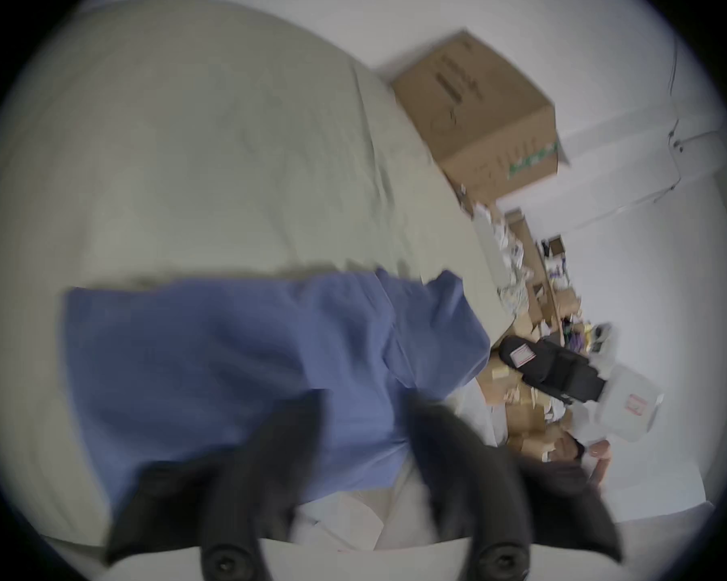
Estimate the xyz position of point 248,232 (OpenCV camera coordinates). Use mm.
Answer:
(-90, -46, 163)

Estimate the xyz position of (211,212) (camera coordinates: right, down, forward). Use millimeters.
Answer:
(-115, -60, 143)

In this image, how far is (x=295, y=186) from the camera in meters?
0.211

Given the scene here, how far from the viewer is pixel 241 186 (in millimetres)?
167

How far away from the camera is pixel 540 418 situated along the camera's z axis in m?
1.630

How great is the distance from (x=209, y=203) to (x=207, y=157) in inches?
2.00

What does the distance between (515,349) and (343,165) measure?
0.303 m

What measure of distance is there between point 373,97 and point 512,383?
1.445 m

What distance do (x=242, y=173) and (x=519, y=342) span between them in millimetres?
308

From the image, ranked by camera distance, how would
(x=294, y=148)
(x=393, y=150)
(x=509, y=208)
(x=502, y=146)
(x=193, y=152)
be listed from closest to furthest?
1. (x=193, y=152)
2. (x=294, y=148)
3. (x=393, y=150)
4. (x=502, y=146)
5. (x=509, y=208)

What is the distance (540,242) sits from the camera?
6.658 ft

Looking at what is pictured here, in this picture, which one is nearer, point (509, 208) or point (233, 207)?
point (233, 207)

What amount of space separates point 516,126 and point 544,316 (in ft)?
5.364

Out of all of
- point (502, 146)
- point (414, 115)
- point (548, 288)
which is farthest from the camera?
point (548, 288)

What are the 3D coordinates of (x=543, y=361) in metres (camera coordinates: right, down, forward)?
(0.176, 0.068, 0.172)

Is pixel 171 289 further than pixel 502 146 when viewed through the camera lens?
No

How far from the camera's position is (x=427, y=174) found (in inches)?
21.33

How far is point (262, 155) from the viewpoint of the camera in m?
0.190

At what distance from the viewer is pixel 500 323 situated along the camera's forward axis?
660mm

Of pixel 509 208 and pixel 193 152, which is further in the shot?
pixel 509 208

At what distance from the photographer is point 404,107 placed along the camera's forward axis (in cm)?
76.1

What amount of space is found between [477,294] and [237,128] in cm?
57.1

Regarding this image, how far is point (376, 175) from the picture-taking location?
33.3 centimetres
